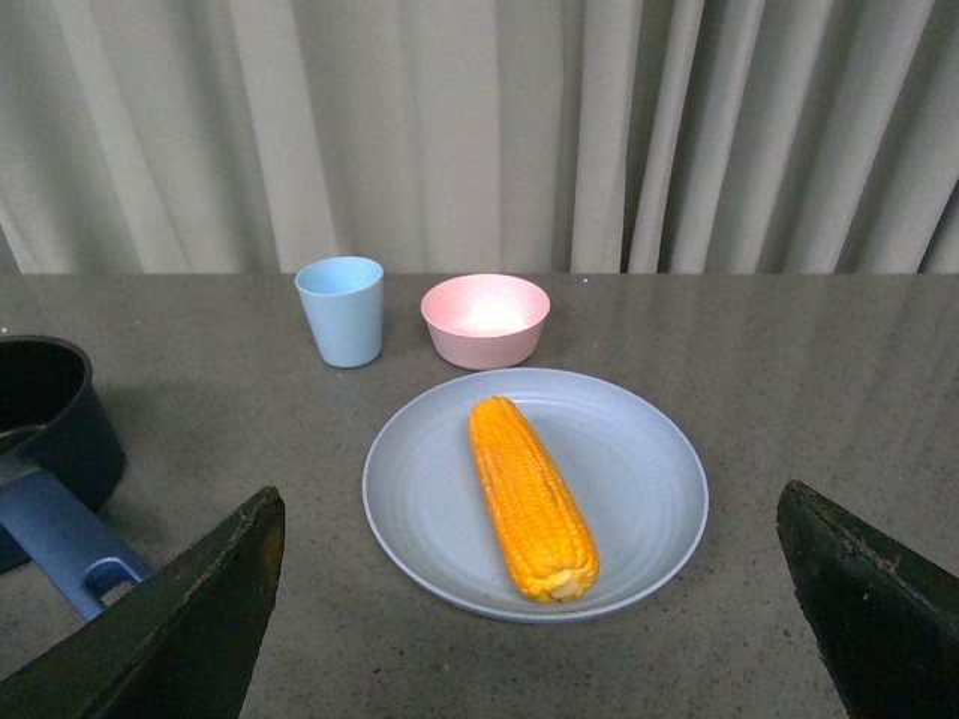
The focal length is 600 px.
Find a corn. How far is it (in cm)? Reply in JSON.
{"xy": [547, 545], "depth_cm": 33.1}
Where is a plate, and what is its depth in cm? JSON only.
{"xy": [631, 468], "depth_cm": 43.4}
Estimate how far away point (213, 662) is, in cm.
7.7
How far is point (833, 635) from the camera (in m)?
0.086
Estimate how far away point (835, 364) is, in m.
0.559
